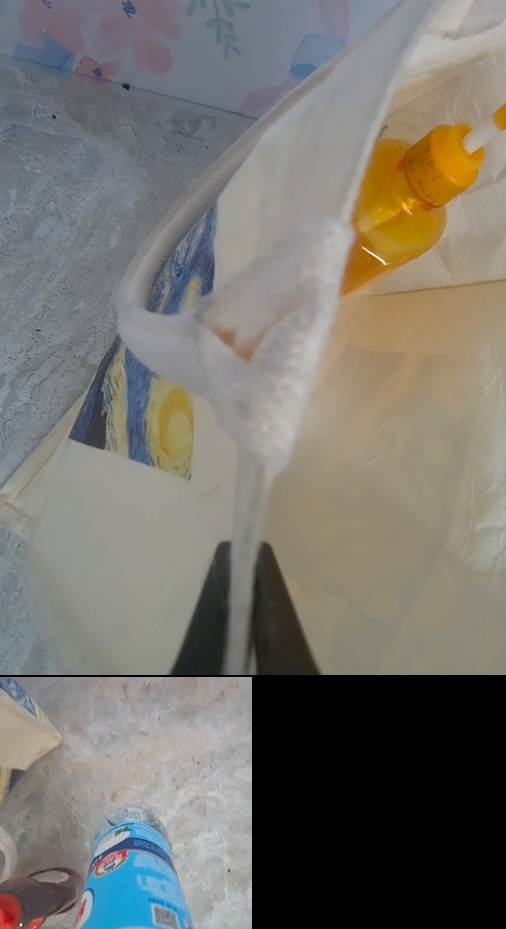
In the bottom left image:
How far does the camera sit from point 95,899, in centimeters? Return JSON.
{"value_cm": 10}
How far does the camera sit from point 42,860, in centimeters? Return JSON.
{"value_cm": 42}
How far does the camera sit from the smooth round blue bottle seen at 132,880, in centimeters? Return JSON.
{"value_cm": 11}
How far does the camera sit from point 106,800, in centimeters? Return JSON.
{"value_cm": 44}
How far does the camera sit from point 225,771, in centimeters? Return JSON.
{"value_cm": 45}
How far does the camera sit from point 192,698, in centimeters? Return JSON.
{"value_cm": 47}
